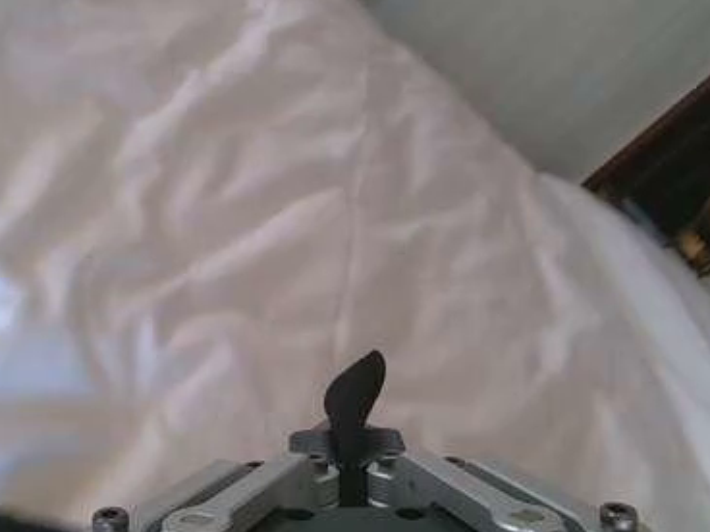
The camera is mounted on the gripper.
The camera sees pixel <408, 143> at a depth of 1.07 metres.
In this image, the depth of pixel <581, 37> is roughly 3.56 metres.
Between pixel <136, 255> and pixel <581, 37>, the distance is 3.47 metres.
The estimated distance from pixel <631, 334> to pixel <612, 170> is 2.71 metres.
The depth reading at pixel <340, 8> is 1.31 metres.
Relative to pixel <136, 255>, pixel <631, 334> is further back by 0.76 metres.
